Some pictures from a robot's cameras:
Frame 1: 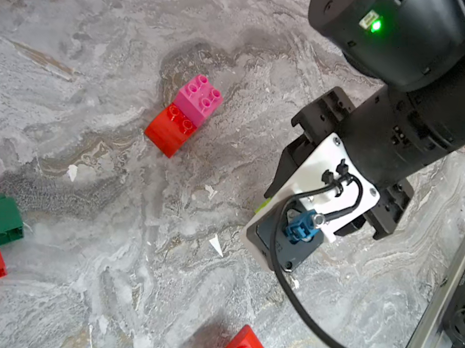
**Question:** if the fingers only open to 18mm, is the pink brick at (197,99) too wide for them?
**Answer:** yes

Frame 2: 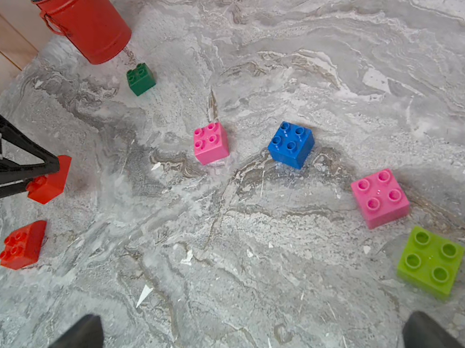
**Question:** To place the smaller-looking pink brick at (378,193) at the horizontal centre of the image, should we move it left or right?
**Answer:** left

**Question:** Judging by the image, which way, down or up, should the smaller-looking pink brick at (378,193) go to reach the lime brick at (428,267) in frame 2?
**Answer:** down

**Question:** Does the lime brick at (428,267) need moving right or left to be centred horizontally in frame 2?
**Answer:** left

